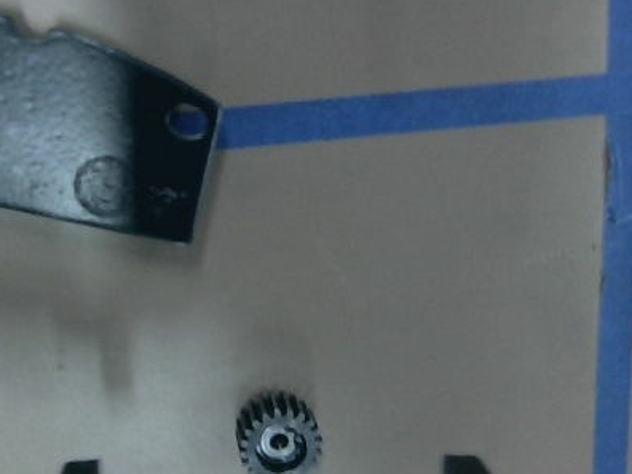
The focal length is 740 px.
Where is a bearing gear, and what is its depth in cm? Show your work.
Position in the image: (276, 425)
Edges: (237, 436), (319, 436)
Apparent size = 319 - 237 = 82 px
Actual size ≈ 2.2 cm
Distance from the camera = focal length · actual size / apparent size = 740 · 2.2 / 82 = 19.9 cm
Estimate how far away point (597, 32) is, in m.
0.180
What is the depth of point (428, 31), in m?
0.177
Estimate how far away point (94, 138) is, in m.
0.169
